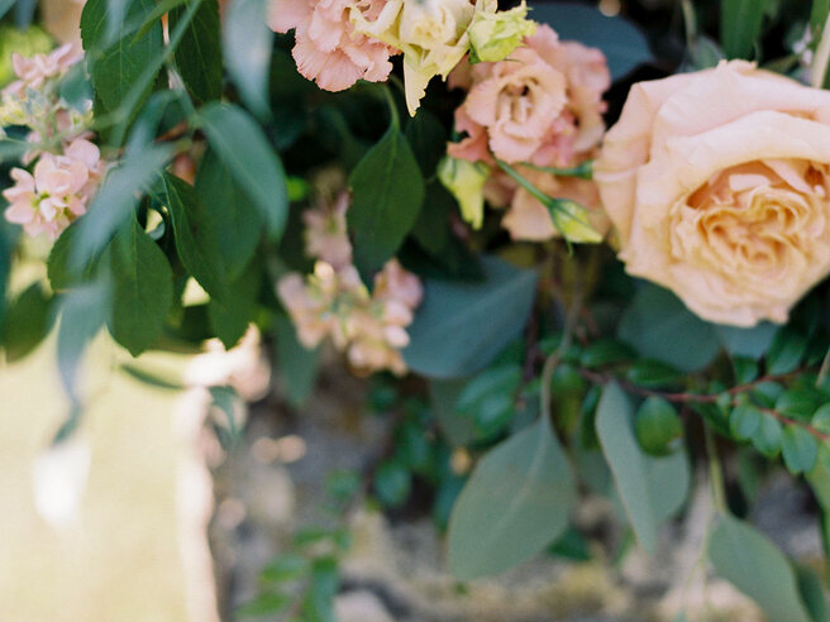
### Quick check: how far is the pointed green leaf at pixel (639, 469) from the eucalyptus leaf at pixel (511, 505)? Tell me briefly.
Around 4.4 centimeters.

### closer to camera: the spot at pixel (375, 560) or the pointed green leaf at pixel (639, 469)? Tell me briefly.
It looks like the pointed green leaf at pixel (639, 469) is nearer.

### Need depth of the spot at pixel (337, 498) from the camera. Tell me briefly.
55.8 centimeters or so.

